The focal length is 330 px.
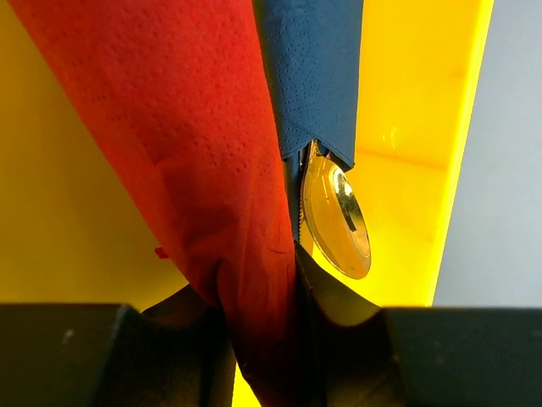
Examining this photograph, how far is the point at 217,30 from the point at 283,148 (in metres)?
0.071

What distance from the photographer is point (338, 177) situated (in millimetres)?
163

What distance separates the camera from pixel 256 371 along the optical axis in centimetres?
9.7

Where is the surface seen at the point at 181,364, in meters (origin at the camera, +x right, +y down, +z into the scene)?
(-0.015, 0.027, 0.055)

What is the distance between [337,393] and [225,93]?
6.4 cm

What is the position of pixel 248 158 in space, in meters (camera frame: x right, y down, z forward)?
(-0.005, -0.011, 0.079)

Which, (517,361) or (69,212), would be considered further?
(69,212)

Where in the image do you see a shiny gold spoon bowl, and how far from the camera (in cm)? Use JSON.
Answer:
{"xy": [339, 217], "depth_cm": 15.8}

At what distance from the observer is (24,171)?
8.4 cm

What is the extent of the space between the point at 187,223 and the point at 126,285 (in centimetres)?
5.2

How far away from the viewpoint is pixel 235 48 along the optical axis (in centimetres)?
7.2

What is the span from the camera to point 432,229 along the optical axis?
16.9 cm

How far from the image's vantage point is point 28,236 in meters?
0.088

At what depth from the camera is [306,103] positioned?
5.02 inches

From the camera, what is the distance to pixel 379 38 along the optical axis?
145 millimetres

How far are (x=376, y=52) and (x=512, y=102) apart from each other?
0.293 meters

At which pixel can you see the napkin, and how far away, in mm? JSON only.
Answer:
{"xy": [195, 144], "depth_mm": 73}

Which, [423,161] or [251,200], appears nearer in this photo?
[251,200]

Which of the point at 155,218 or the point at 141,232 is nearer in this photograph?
the point at 155,218
